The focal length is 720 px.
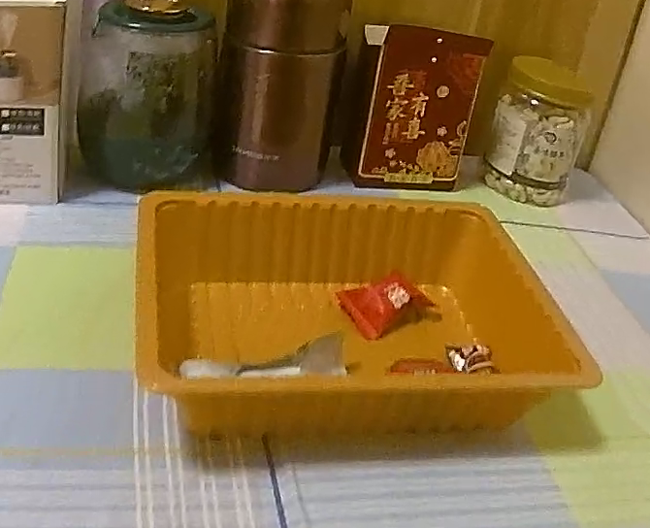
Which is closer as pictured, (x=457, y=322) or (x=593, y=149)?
(x=457, y=322)

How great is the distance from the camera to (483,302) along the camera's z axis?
0.532 meters

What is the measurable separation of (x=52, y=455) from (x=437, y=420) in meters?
0.227

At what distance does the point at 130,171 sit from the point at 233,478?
0.331 m

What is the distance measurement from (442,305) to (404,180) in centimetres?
19.1

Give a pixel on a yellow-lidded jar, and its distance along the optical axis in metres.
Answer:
[537,134], 0.707 metres

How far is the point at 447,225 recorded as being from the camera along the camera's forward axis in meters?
0.562

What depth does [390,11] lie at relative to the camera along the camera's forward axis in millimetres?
708

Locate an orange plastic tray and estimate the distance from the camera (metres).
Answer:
(366, 412), 0.408 metres

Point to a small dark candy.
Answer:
(472,355)

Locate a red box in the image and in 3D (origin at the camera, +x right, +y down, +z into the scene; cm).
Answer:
[419,107], at (8.8, -14.9, 67.0)

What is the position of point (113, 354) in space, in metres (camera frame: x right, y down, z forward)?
(-0.138, 0.057, 0.455)

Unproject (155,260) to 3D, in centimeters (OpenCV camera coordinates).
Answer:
(-10.5, -0.4, 44.2)

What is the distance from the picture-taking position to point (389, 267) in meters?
0.563

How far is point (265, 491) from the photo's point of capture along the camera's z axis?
38.3cm

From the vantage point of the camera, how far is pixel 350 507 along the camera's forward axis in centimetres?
38.1

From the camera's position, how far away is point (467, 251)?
56.1 cm

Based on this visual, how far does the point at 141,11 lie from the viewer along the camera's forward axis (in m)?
0.573

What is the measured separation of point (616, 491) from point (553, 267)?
0.266 meters

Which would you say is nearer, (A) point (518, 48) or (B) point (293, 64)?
(B) point (293, 64)

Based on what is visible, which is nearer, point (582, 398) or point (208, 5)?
point (582, 398)

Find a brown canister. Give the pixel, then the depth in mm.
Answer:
[281, 81], 621 mm

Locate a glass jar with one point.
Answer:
(141,99)
